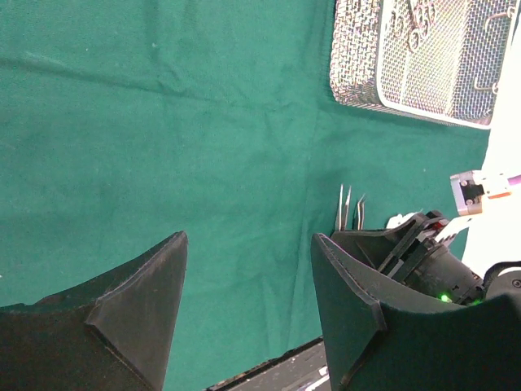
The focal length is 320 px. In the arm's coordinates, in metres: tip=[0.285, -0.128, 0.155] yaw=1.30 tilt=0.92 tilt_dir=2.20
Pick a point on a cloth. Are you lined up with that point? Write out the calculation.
Cloth: pixel (158, 118)
Spot straight below the gripper: (146, 196)
Gap right in the picture ≈ 0.013 m
Gap up in the picture ≈ 0.061 m
Picture right, in the arm's axes = (cos(yaw), sin(yaw)) = (cos(1.30), sin(1.30)) = (0.267, 0.964)
Picture up, in the arm's axes = (-sin(yaw), cos(yaw)) = (-0.964, 0.267)
Move = gap right × picture right + gap up × picture up = 0.013 × (0.267, 0.964) + 0.061 × (-0.964, 0.267) = (-0.055, 0.029) m
New position = tip + move = (0.285, -0.128) + (-0.055, 0.029) = (0.230, -0.099) m
Length of the move = √((-0.055)² + 0.029²) = 0.062 m
Lined up (within 0.02 m)? 0.062 ≥ 0.02, so no
